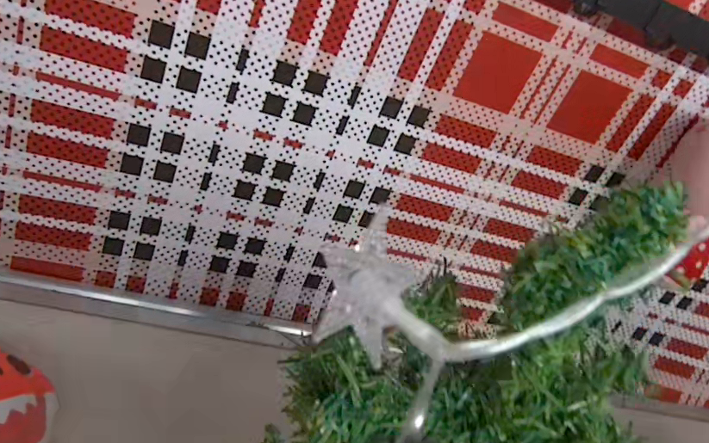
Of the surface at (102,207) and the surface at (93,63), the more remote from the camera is the surface at (102,207).
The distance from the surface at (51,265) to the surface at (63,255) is 19mm.
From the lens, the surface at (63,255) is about 639mm away.
